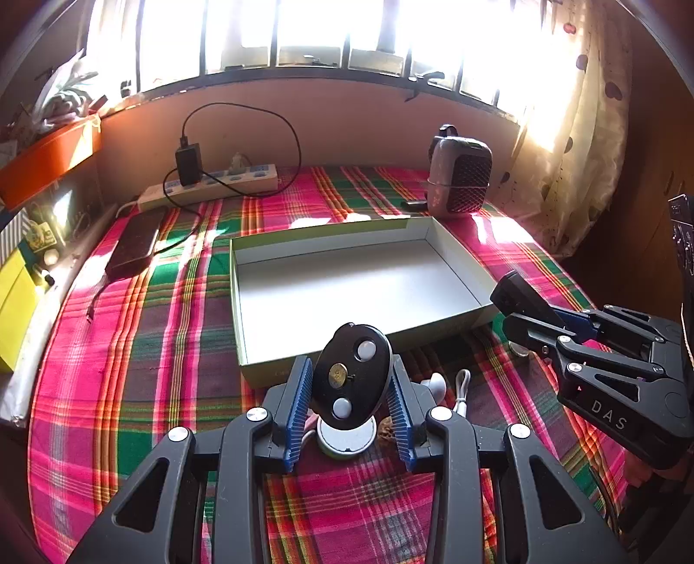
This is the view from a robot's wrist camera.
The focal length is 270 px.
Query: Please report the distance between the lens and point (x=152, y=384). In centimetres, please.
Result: 16.6 centimetres
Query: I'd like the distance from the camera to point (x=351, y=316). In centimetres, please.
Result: 23.6 centimetres
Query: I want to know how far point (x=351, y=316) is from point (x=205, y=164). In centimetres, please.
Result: 44.6 centimetres
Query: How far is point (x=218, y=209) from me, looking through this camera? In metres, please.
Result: 0.359 metres
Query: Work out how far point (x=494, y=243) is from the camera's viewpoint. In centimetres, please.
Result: 36.9 centimetres
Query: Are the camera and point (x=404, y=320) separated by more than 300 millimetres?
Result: no
